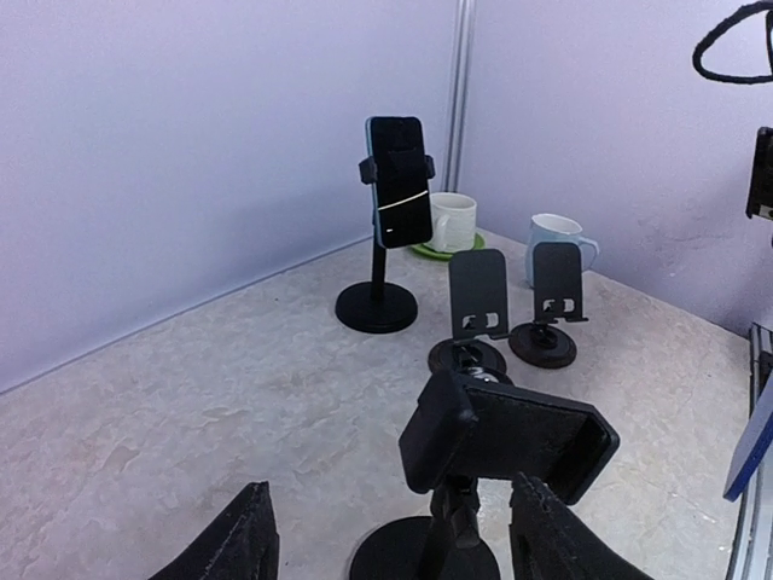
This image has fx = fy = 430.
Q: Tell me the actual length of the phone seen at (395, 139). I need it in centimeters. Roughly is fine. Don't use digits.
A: fourteen centimetres
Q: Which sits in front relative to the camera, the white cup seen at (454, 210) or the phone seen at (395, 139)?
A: the phone
